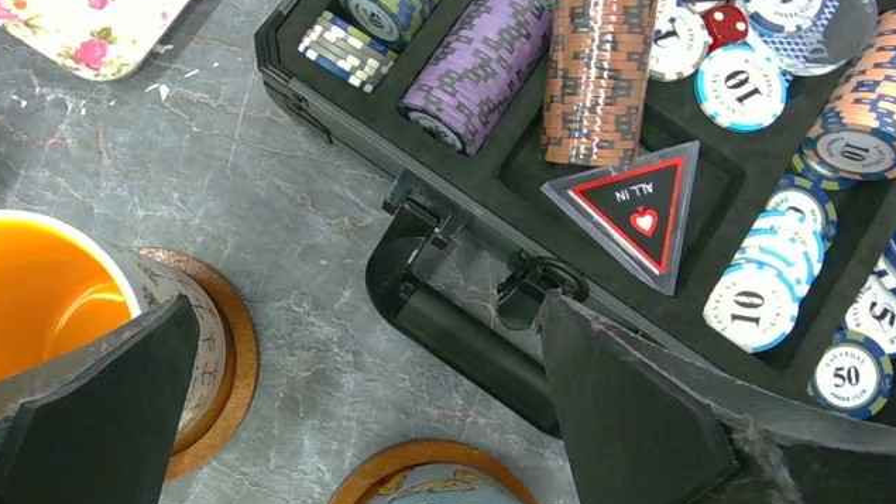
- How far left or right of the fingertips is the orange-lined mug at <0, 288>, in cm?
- 13.5 cm left.
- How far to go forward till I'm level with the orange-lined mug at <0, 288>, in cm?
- 4.5 cm.
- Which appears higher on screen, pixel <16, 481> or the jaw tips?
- The jaw tips.
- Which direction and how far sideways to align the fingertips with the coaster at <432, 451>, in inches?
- 1.1 in right.
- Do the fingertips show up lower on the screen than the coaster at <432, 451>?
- No.
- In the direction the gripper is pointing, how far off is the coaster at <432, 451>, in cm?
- 2.0 cm.
